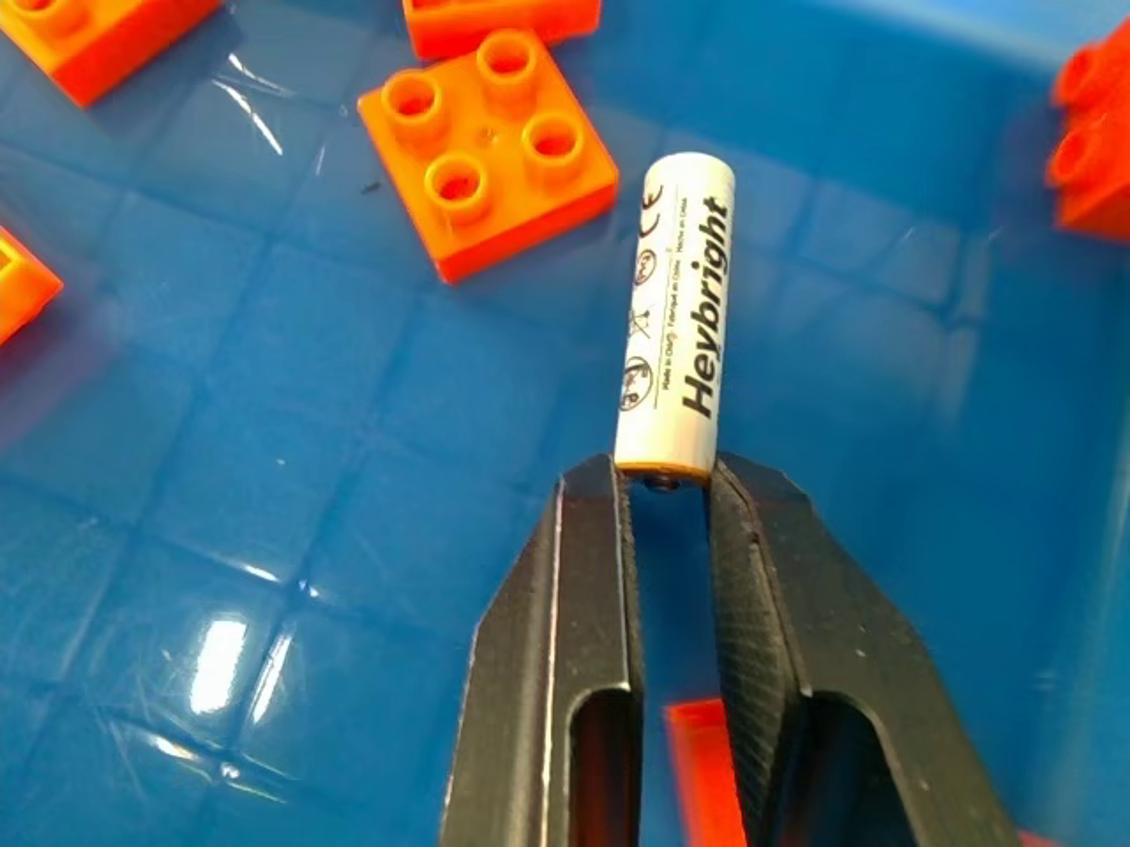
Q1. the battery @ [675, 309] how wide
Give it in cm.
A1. 1.4 centimetres

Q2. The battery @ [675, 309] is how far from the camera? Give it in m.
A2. 0.100 metres

